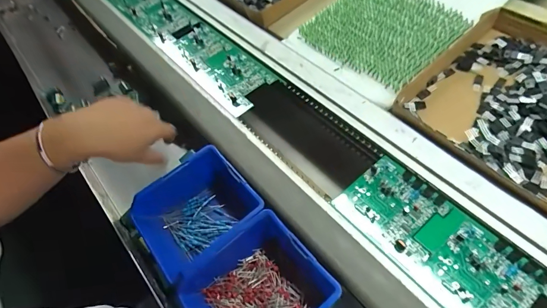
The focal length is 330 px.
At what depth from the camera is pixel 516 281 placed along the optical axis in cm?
31.5

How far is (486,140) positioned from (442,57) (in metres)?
0.130

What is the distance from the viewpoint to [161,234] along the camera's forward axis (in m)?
0.425

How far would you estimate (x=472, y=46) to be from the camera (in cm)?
48.3

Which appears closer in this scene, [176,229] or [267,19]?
[176,229]

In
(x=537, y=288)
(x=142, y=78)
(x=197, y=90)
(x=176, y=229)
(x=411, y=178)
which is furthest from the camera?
(x=142, y=78)

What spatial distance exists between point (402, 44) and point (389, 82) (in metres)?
0.079

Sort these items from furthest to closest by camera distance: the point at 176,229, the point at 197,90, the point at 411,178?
1. the point at 197,90
2. the point at 176,229
3. the point at 411,178

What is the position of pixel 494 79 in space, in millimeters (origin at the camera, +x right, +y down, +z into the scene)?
(299, -101, 450)

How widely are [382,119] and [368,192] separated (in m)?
0.107

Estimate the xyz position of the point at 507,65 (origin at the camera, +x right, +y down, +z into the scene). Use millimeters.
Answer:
(317, -120, 452)

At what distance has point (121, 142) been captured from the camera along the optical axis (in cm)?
38.0

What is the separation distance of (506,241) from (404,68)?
26.1 centimetres

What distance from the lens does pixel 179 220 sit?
438mm

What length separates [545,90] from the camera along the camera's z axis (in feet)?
1.327

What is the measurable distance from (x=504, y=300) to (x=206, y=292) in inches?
11.62

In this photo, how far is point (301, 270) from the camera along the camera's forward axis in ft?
1.282

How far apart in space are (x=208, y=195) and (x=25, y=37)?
2.243 feet

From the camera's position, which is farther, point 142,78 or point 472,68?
point 142,78

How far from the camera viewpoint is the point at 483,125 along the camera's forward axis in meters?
0.412

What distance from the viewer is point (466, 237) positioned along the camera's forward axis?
34.4 centimetres

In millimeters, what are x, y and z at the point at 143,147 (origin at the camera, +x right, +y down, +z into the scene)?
(-156, -8, 401)
